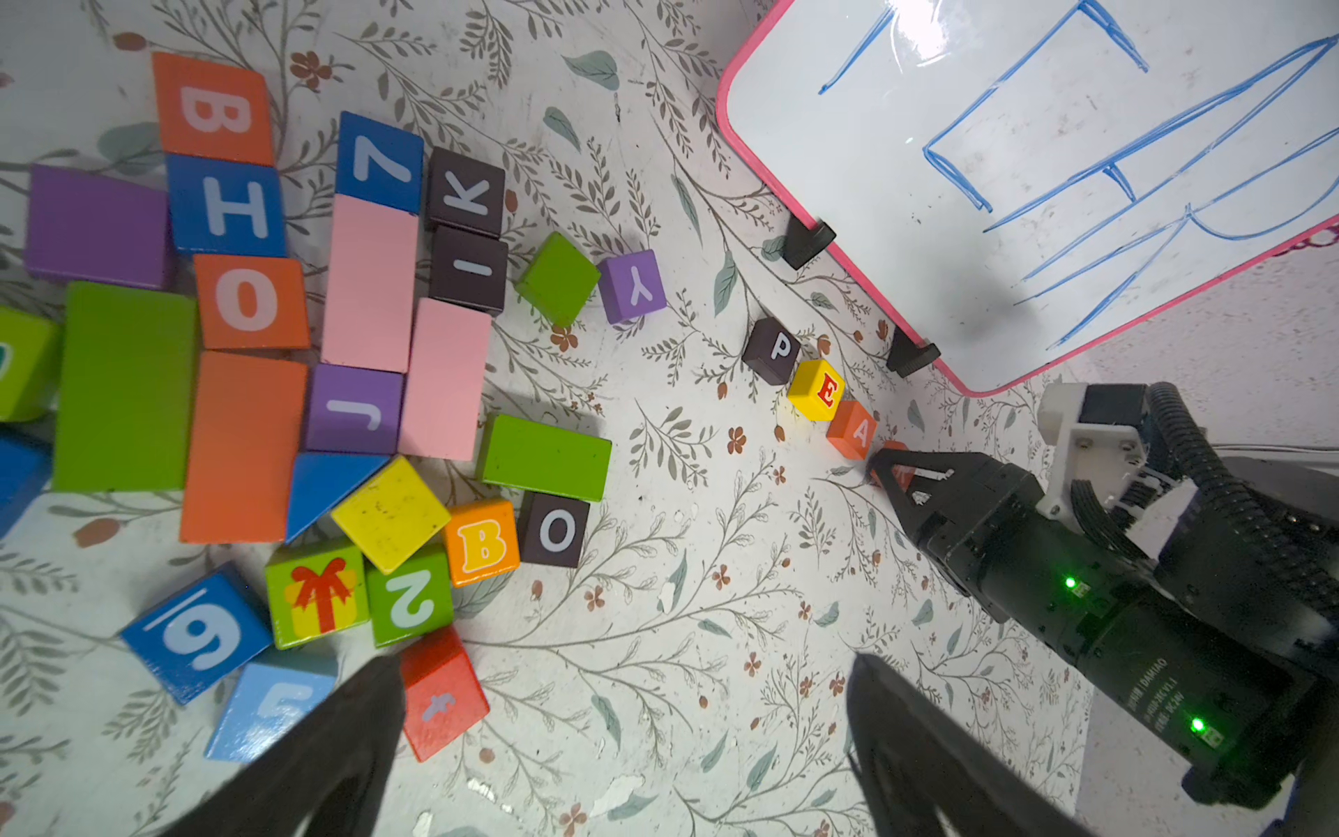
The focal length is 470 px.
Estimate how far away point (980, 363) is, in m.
0.382
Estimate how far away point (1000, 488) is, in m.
0.273
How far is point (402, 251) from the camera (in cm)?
18.7
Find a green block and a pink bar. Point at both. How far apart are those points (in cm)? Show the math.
Green block: at (132, 333), depth ~ 14.6 cm
Pink bar: at (374, 236), depth ~ 18.2 cm
Gap across the image ~ 6.9 cm
Depth gap = 18.2 - 14.6 = 3.6 cm
Distance = sqrt(gap across the image**2 + depth gap**2) = sqrt(6.9**2 + 3.6**2) = 7.8 cm
